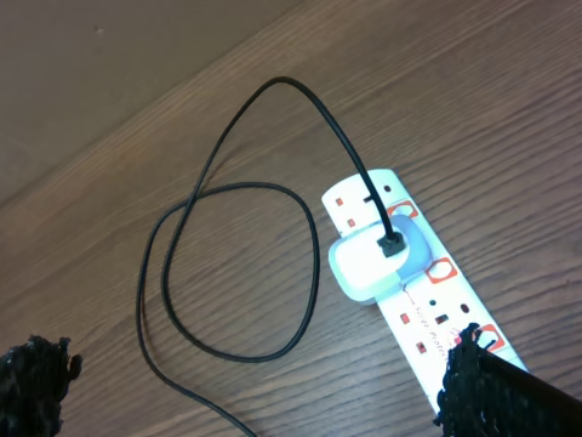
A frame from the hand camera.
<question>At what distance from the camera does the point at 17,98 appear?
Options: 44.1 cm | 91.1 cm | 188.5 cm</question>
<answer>44.1 cm</answer>
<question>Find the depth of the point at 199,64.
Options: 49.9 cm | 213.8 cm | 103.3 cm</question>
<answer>49.9 cm</answer>
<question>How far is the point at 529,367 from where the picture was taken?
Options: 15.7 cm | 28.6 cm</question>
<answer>28.6 cm</answer>
